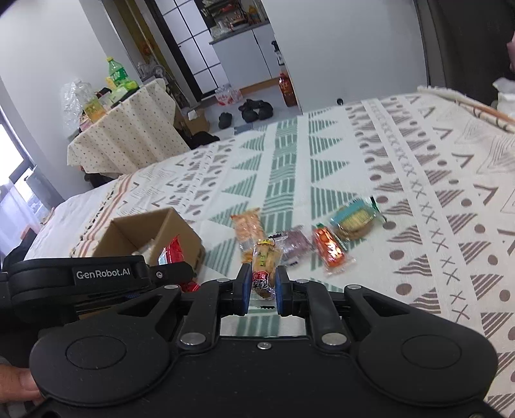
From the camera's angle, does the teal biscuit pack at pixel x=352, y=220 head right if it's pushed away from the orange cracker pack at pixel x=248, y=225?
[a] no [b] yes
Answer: b
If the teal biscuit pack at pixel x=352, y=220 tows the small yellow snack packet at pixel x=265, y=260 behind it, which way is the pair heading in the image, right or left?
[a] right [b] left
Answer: a
